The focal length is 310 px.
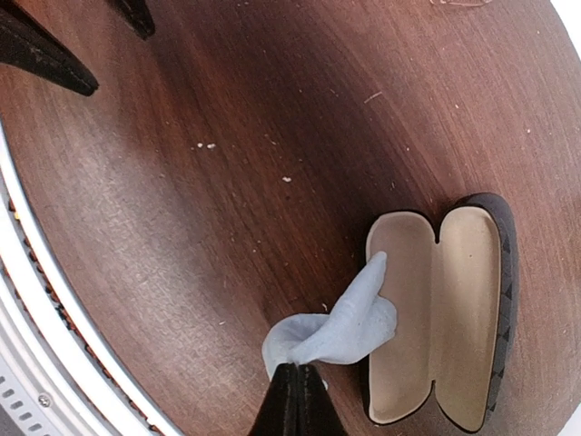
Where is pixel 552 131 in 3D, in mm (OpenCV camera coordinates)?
(304, -99, 265)

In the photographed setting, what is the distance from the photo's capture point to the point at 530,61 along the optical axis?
0.857 feet

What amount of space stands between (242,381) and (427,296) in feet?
0.45

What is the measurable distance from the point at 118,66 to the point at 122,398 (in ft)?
0.74

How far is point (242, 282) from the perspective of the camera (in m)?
0.18

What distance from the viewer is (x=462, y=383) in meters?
0.17

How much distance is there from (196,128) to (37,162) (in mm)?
113

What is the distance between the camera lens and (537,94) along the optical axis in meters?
0.26

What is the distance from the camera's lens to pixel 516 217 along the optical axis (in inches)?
9.49

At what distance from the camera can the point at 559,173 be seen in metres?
0.27

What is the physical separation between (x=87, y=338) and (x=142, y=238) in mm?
79

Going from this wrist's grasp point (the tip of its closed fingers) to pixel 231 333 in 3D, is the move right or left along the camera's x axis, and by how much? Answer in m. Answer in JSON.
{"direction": "left", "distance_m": 0.041}

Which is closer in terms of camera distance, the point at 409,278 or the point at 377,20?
the point at 409,278

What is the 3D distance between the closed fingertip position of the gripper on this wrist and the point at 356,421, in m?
0.16

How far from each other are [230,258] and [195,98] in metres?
0.10

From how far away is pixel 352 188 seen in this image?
200 mm

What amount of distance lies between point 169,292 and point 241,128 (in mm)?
110

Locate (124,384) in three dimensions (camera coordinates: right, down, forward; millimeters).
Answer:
(-113, 112, 162)

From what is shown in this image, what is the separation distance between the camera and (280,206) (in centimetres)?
18.9

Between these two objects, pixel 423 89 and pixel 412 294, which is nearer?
pixel 412 294

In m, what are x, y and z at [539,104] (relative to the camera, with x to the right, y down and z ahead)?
(0.282, -0.128, 0.260)

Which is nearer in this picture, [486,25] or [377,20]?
[377,20]

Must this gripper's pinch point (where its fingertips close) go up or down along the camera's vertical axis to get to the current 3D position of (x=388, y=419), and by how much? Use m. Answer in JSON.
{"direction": "down", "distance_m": 0.095}

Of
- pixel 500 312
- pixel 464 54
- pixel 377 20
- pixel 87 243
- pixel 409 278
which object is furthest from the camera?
pixel 464 54

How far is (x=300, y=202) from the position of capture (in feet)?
0.63

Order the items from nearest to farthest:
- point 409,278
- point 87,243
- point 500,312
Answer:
point 500,312, point 87,243, point 409,278

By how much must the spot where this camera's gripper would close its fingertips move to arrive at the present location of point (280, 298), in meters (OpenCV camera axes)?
(-0.011, -0.003, 0.096)
